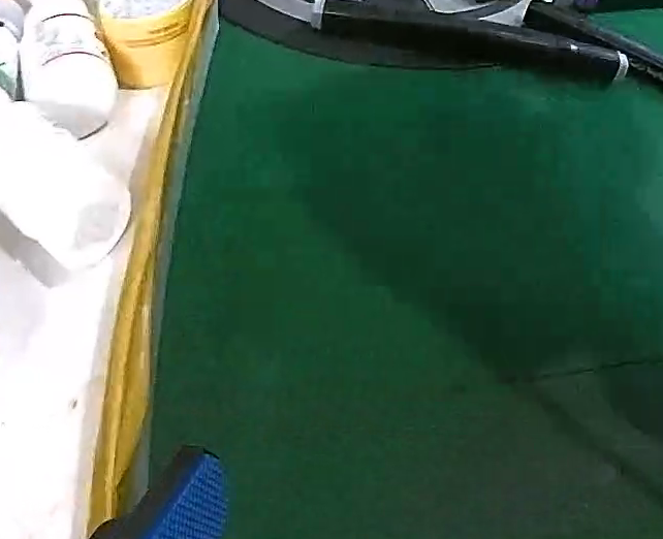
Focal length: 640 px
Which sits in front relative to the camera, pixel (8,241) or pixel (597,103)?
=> pixel (8,241)
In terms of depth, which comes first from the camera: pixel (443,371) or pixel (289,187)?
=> pixel (443,371)
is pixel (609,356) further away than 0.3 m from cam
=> no
